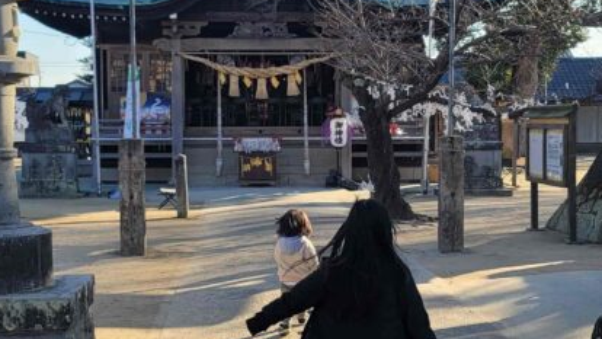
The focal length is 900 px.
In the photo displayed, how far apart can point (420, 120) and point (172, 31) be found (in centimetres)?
689

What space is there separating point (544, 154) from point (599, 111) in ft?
92.7

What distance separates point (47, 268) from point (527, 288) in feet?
17.8

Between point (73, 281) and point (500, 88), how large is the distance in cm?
2179

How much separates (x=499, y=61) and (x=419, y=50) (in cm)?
293

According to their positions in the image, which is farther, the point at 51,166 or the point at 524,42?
the point at 51,166

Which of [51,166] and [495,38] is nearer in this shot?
[495,38]

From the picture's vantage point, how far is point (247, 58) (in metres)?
24.8

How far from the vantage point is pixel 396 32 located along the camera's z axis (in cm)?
1747

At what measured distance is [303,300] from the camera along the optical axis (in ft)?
12.4

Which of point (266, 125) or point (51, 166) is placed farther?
point (266, 125)

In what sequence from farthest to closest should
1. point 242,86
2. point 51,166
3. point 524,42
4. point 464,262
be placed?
point 242,86, point 51,166, point 524,42, point 464,262

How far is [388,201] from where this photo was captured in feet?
49.5

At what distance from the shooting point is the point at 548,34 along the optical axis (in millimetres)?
16924

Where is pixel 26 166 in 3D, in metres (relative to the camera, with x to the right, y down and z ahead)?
(-6.38, -0.07, 20.88)

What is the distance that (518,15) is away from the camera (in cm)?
1783

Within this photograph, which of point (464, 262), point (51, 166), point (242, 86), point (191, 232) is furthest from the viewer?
point (242, 86)

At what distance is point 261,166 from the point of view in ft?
74.3

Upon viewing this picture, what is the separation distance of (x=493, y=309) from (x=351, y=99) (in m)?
17.6

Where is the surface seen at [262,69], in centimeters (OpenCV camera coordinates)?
(-99, -256, 2311)

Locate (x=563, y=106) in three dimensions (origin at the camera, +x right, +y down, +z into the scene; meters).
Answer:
(3.63, -0.86, 12.57)

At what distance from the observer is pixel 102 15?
2344cm

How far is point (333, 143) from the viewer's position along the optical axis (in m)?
21.7
